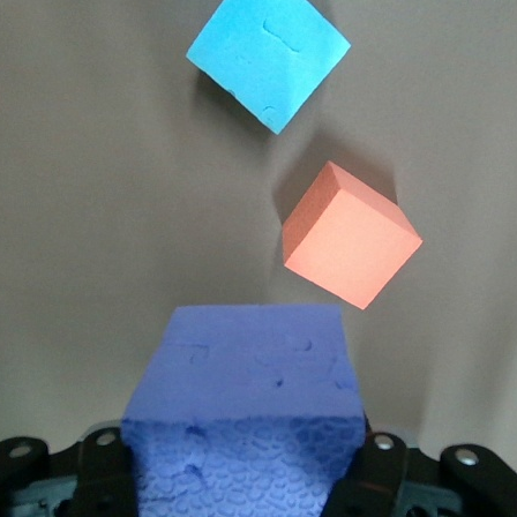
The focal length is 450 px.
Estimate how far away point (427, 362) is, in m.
0.384
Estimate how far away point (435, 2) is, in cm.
26.5
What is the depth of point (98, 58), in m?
0.276
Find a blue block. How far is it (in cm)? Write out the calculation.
Position in the image: (267, 46)
Opposite edges: (220, 5), (317, 86)
Size in the image = √((317 − 220)² + (86 − 5)²) = 126 px
Actual size ≈ 6.0 cm
Depth = focal length × actual size ÷ size in the image = 450 × 6.0 ÷ 126 = 21.4 cm
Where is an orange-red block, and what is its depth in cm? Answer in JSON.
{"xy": [346, 239], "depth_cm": 26.5}
